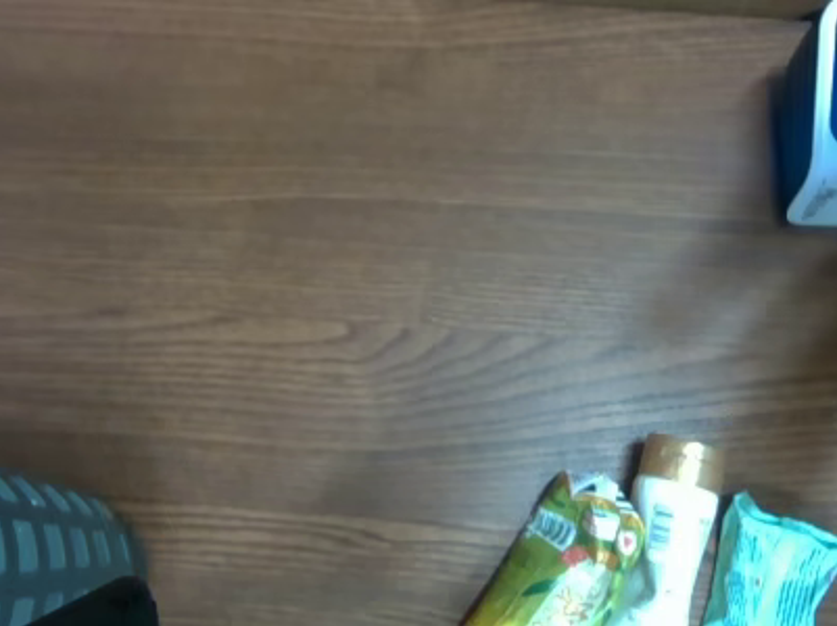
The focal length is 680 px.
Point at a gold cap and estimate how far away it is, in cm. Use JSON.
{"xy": [681, 460], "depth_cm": 37.5}
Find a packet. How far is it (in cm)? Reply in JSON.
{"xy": [537, 618], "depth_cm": 36.1}
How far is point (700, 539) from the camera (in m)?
0.368
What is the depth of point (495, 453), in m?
0.424
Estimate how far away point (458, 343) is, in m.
0.439
